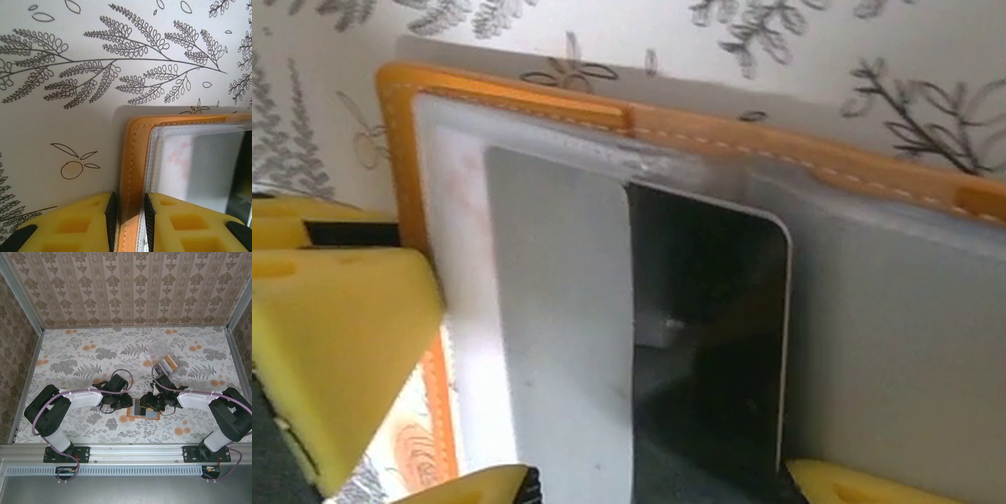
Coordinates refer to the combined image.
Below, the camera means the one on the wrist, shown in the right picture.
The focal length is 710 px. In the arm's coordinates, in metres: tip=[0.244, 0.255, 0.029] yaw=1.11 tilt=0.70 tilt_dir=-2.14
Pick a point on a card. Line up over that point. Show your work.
Card: at (700, 317)
Spot straight below the gripper: (687, 467)
Error right in the image ≈ 0.001 m
Error up in the image ≈ 0.024 m
Image right, in the arm's axes = (cos(yaw), sin(yaw)) = (cos(1.11), sin(1.11)) = (0.445, 0.896)
Image up, in the arm's axes = (-sin(yaw), cos(yaw)) = (-0.896, 0.445)
Move = error right · image right + error up · image up = 0.001 · (0.445, 0.896) + 0.024 · (-0.896, 0.445) = (-0.021, 0.012) m
New position = tip + move = (0.244, 0.255) + (-0.021, 0.012) = (0.223, 0.267) m
Distance to move = √((-0.021)² + 0.012²) = 0.024 m
Already lined up (within 0.02 m)? 0.024 ≥ 0.02, so no
